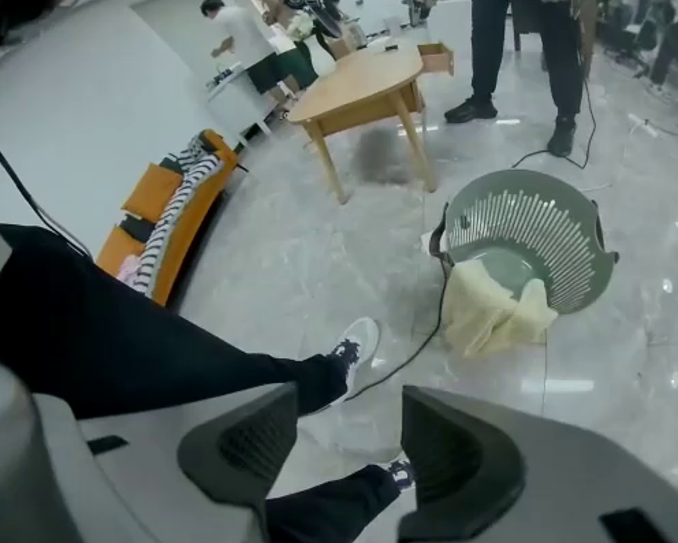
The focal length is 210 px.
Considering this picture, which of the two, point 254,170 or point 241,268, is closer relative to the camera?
point 241,268

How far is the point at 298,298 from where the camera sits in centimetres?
88.1

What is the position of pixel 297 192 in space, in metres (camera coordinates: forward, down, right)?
(1.264, -0.500, -0.264)

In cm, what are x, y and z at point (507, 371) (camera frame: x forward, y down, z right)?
(43.1, 27.1, 46.6)

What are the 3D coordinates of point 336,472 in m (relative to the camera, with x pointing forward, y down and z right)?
(0.512, 0.664, -0.017)

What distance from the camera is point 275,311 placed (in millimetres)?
913

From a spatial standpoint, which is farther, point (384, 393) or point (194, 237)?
point (194, 237)

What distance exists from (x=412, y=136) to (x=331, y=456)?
44.91 inches

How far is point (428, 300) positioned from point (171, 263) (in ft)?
5.326

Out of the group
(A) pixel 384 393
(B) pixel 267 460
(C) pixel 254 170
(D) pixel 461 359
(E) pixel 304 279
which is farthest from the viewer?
(C) pixel 254 170

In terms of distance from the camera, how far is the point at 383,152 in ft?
3.516

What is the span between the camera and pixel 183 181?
4.999 feet

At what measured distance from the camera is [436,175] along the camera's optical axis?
0.837m

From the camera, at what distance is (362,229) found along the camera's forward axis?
88.7 centimetres

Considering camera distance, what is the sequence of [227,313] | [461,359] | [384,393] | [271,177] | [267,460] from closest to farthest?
[267,460] → [461,359] → [384,393] → [227,313] → [271,177]

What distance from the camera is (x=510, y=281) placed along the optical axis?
0.507m

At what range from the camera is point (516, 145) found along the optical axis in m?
0.704

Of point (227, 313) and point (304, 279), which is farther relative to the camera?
point (227, 313)

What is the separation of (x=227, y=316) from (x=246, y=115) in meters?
2.354

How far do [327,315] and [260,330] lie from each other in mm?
358

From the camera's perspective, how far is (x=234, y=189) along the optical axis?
1.838m

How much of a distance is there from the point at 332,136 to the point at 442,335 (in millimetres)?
1528

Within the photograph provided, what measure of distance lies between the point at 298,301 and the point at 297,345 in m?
0.187
